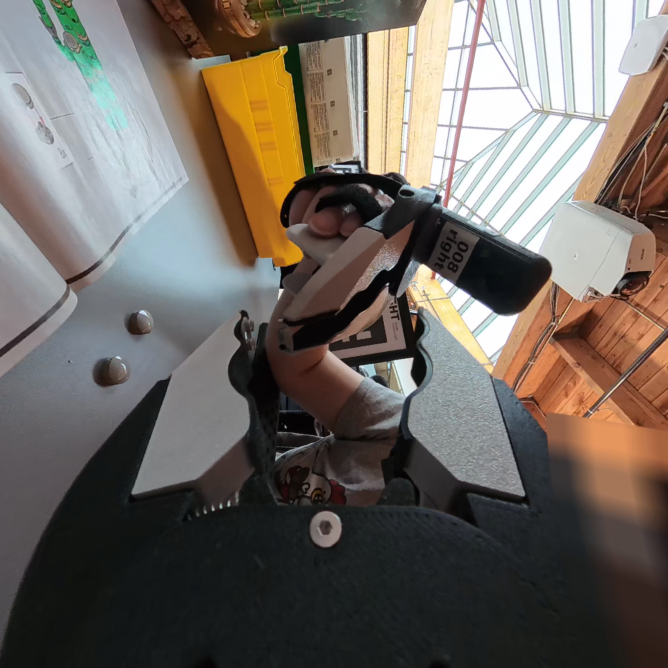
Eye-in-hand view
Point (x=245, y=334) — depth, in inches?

The camera is 4.7 in from point (x=245, y=334).

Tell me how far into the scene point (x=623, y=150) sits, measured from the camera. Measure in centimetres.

It's 191.0 cm away.

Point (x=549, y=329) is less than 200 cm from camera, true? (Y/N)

N.

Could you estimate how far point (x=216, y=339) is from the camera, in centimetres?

Approximately 10.7 cm.

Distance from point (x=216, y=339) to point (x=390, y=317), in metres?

approx 0.647 m

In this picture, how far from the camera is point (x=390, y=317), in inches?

About 28.5 in from the camera.

